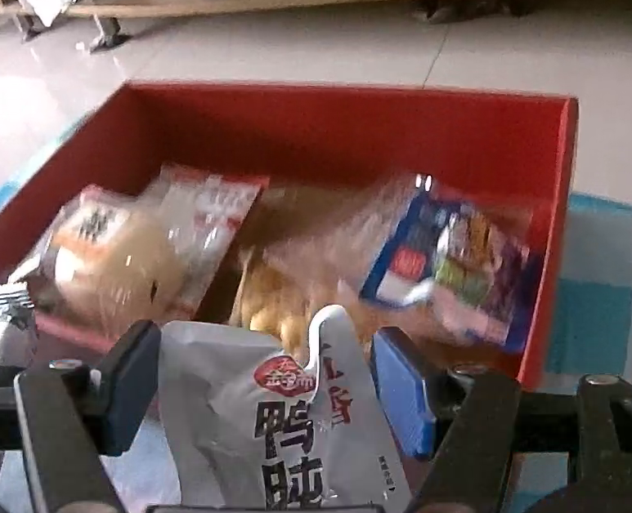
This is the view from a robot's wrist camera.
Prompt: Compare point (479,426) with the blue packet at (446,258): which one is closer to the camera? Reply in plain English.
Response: Comparing point (479,426) with the blue packet at (446,258), the nearer to the camera is point (479,426).

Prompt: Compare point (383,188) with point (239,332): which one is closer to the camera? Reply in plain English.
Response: Comparing point (383,188) with point (239,332), the nearer to the camera is point (239,332).

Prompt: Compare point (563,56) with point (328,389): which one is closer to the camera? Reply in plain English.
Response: Comparing point (563,56) with point (328,389), the nearer to the camera is point (328,389).

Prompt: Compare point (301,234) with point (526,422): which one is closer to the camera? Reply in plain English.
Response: Comparing point (301,234) with point (526,422), the nearer to the camera is point (526,422).

